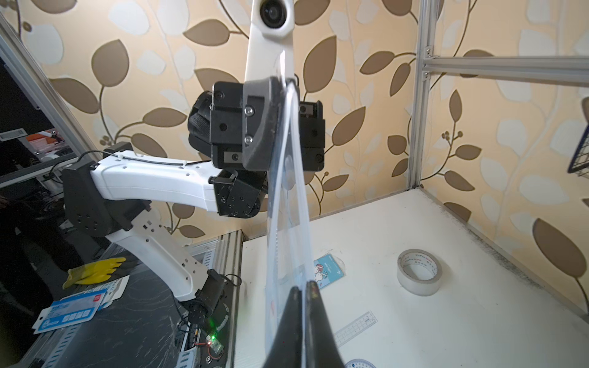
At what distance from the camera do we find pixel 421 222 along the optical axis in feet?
2.165

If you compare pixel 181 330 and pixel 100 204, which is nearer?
pixel 100 204

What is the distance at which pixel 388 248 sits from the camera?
604 mm

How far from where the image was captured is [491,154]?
52.2 centimetres

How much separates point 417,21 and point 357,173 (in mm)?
480

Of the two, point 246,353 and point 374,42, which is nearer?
point 246,353

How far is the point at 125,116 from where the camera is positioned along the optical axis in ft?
1.896

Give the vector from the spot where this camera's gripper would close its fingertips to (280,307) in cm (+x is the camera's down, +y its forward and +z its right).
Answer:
(2.9, 4.3, -1.4)

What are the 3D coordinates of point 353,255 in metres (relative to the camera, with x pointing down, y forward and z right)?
(0.208, 0.613, 0.162)

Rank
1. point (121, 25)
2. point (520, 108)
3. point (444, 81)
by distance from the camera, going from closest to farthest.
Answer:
point (520, 108), point (121, 25), point (444, 81)

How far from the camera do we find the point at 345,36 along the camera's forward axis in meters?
0.609

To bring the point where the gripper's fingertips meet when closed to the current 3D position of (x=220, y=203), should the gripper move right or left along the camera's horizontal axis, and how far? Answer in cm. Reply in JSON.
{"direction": "left", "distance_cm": 11.1}

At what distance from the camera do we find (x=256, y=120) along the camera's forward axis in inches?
6.14

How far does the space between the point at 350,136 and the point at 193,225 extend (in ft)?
2.181

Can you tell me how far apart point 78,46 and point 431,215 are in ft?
3.488

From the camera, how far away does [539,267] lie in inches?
18.32

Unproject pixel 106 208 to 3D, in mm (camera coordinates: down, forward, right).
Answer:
(41, 311, -292)

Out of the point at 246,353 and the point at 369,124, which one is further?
the point at 369,124

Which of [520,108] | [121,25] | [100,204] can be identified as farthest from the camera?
[121,25]

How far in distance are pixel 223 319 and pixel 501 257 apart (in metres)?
0.708

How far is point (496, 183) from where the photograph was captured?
52.5 centimetres

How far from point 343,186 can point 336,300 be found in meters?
0.411

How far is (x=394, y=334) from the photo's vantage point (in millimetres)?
434

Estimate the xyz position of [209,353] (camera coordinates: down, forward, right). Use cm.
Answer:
(36.8, 46.9, -20.5)

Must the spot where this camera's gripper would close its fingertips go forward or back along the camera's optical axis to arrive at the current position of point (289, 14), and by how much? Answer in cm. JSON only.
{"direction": "forward", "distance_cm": 7.9}

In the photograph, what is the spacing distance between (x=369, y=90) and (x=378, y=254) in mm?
488

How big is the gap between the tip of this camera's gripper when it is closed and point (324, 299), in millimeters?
493
